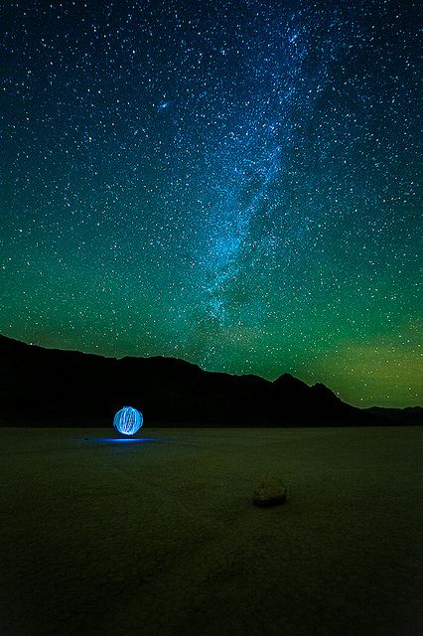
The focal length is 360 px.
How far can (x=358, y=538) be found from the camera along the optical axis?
272cm

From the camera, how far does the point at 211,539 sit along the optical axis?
2723 millimetres

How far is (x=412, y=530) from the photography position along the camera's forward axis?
2932 millimetres

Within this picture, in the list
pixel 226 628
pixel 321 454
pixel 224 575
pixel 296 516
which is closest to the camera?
pixel 226 628

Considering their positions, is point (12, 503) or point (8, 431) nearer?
point (12, 503)

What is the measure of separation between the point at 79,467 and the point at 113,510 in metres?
2.94

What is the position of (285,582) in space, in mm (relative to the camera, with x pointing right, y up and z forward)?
(427, -1526, 2072)

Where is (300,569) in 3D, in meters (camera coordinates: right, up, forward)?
(0.55, -1.56, 2.22)

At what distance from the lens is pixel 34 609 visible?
183 cm

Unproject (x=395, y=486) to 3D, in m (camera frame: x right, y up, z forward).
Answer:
(2.36, -2.15, 4.60)

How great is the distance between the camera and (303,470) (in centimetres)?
575

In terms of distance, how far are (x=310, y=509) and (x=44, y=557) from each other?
2.33 m

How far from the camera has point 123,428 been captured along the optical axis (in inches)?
543

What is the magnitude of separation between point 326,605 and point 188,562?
0.89 meters

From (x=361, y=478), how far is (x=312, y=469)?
0.93 m

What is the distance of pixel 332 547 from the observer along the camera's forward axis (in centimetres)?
256

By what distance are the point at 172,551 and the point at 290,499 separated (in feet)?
5.83

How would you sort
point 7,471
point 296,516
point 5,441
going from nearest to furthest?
point 296,516, point 7,471, point 5,441

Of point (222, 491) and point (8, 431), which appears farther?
point (8, 431)

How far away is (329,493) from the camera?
13.5 feet

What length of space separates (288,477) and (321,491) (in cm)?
93

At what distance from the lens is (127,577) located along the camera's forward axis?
7.03ft

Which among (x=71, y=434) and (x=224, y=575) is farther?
(x=71, y=434)
